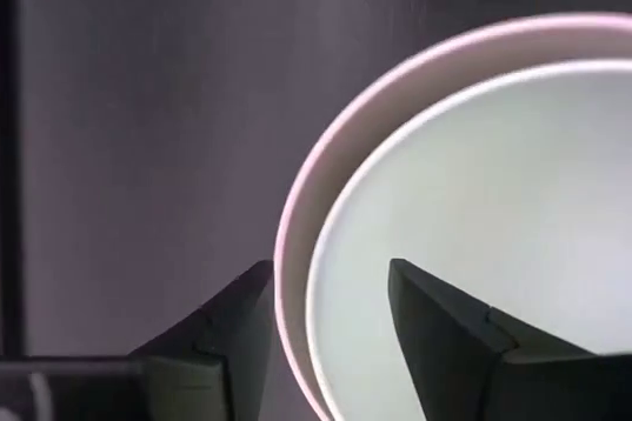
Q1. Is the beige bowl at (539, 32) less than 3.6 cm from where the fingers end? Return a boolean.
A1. False

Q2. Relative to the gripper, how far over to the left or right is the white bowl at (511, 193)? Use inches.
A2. 2.2 in to the right

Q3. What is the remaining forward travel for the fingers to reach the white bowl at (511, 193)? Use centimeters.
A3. 1.6 cm

